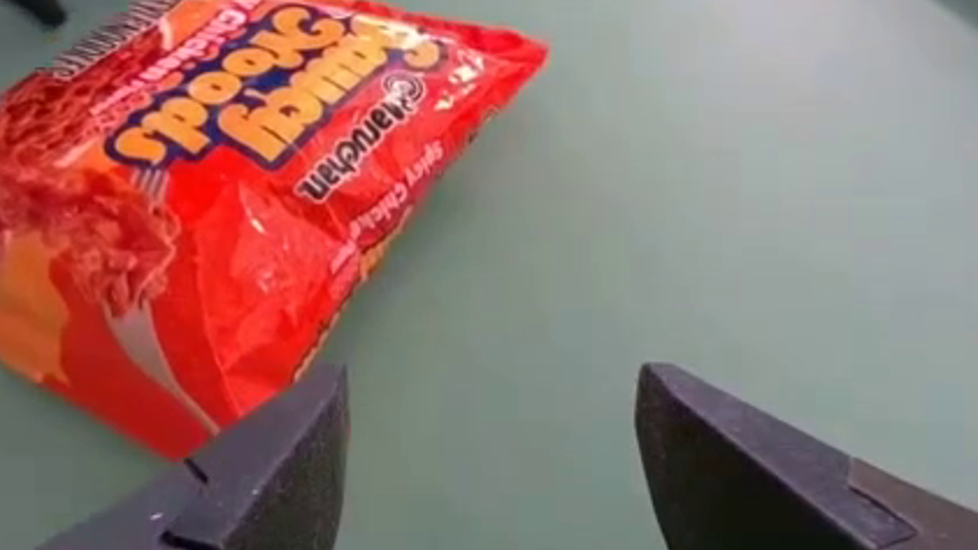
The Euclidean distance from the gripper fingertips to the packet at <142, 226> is 10 cm.
